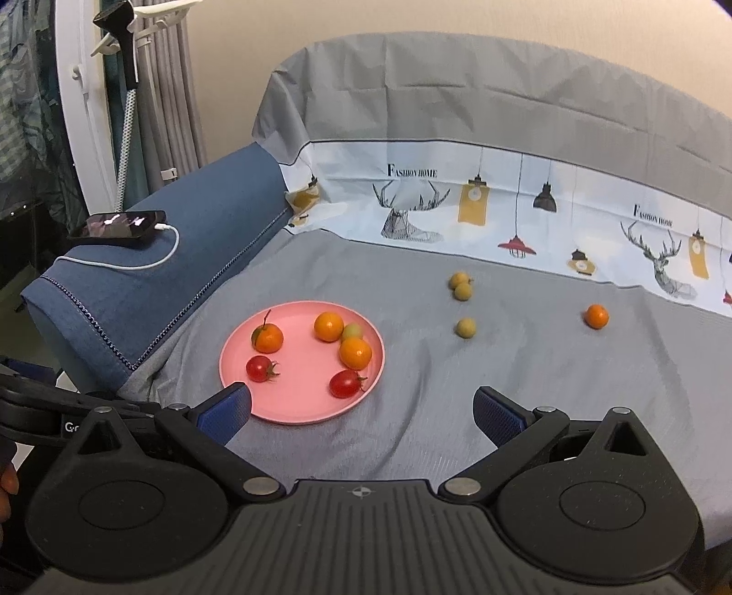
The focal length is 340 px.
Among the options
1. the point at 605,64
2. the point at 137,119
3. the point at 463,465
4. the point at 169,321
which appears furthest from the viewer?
the point at 137,119

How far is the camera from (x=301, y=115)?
2.273 ft

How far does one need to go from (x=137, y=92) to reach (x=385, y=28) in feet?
2.146

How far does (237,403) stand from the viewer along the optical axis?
0.385 ft

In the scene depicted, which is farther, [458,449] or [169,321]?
[169,321]

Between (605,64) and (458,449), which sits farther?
(605,64)

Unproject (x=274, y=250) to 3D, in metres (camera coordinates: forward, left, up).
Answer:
(0.631, 0.168, 0.108)

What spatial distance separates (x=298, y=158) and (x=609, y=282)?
691mm

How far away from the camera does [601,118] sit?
1.770 feet

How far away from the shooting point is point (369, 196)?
767mm

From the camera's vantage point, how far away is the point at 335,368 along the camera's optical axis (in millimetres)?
407

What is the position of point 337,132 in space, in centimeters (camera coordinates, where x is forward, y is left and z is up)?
(69.8, 5.8, 39.4)

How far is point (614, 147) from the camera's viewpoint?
21.94 inches

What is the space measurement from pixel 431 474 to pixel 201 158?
1.191 m

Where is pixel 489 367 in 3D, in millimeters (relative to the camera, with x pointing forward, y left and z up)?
(403, -157, -74)

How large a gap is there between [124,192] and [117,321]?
66.5cm

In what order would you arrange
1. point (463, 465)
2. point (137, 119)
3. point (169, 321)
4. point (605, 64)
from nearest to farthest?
1. point (463, 465)
2. point (169, 321)
3. point (605, 64)
4. point (137, 119)

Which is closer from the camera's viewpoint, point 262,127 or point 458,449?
point 458,449

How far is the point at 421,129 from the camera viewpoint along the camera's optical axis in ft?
2.161

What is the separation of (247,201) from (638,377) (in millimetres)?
703

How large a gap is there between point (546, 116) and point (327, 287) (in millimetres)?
593

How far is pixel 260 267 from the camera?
0.566 meters

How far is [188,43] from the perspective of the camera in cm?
78.2
